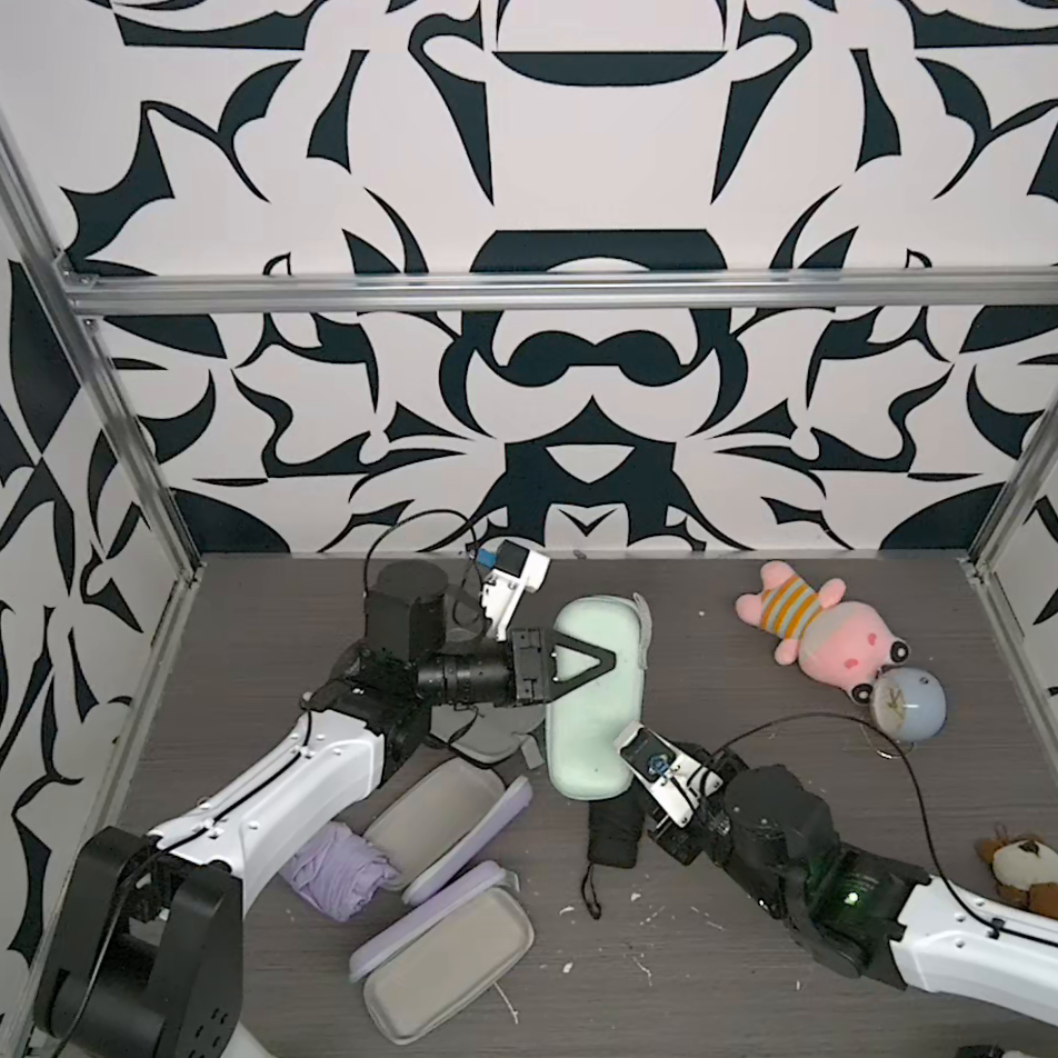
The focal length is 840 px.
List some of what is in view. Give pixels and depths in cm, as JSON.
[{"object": "lavender folded umbrella", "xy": [335, 864], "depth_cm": 87.0}, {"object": "lavender open umbrella case", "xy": [432, 961], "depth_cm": 85.3}, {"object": "blue round alarm clock", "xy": [909, 706], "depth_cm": 97.3}, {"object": "pink plush pig toy", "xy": [814, 627], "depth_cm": 107.0}]
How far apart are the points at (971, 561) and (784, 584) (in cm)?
35.6
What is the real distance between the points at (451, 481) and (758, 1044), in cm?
78.3
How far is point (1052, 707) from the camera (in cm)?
112.6
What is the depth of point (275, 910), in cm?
89.8
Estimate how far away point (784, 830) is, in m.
0.585
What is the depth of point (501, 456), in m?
1.144
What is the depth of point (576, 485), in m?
1.174
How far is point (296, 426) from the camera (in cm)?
109.9
